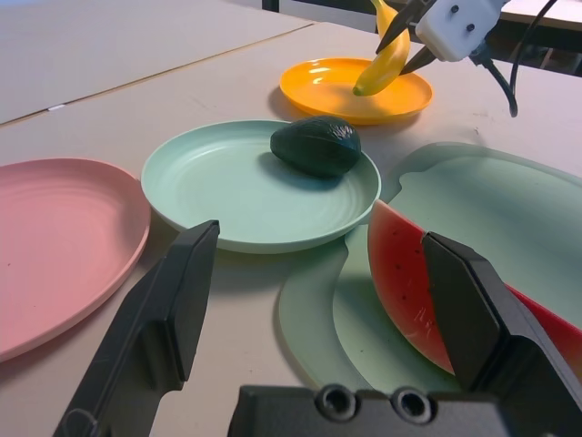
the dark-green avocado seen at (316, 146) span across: 0.05m
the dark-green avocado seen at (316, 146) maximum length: 0.08m
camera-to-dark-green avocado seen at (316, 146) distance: 0.30m
